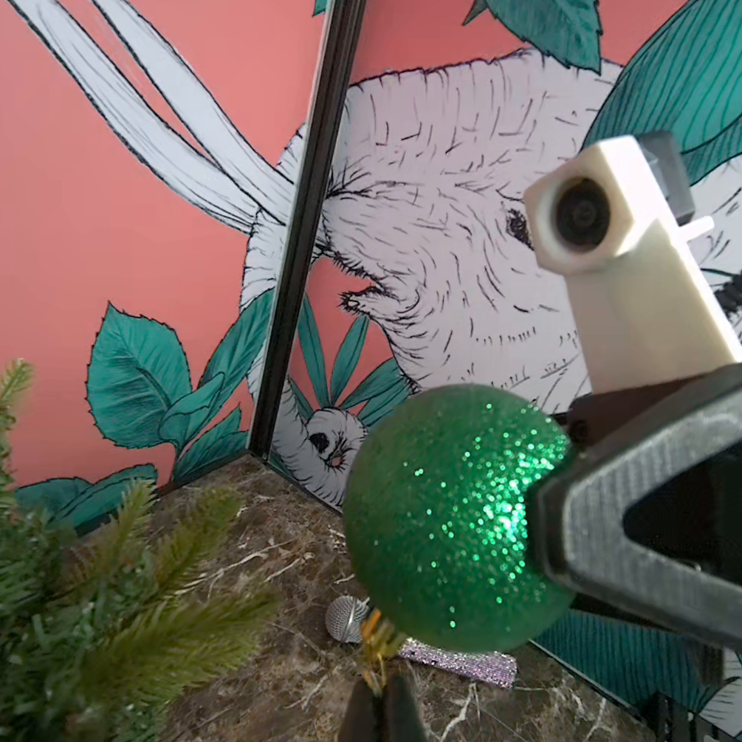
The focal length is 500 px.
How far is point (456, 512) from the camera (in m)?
0.089
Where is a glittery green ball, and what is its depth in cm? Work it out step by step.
Position in the image: (454, 457)
Edges: (344, 520), (526, 517)
Span in the image = sqrt((526 - 344)^2 + (520 - 517)^2) = 182 px
Actual span ≈ 3.6 cm
Depth = focal length * actual span / span in the image = 500 * 3.6 / 182 = 9.9 cm
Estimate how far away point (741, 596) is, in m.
0.094
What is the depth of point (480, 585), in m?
0.089
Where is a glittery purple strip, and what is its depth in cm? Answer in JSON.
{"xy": [498, 675], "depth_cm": 61.4}
